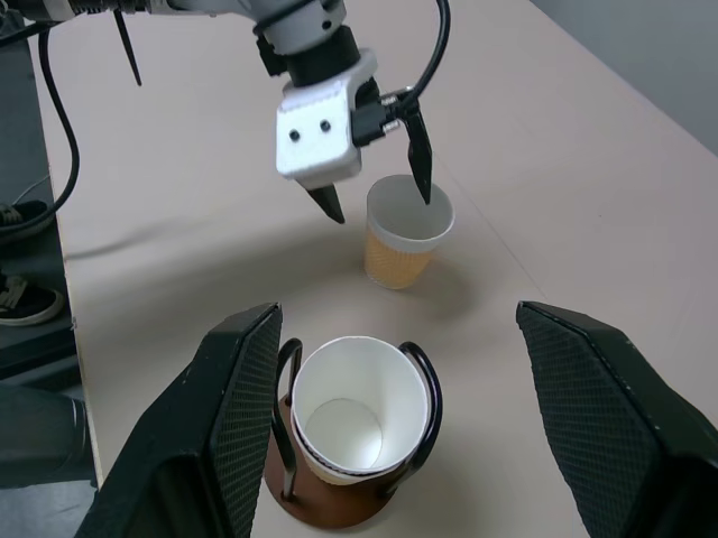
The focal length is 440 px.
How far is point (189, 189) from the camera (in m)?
0.444
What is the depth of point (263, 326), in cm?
8.8
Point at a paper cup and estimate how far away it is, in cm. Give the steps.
Pixel: (395, 258)
Opposite edges: (367, 230), (446, 233)
Apparent size = √((446 − 367)² + (233 − 230)²) = 79 px
Real size ≈ 6.3 cm
Depth = focal length × real size ÷ apparent size = 440 × 6.3 ÷ 79 = 35.1 cm
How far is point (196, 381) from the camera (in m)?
0.069
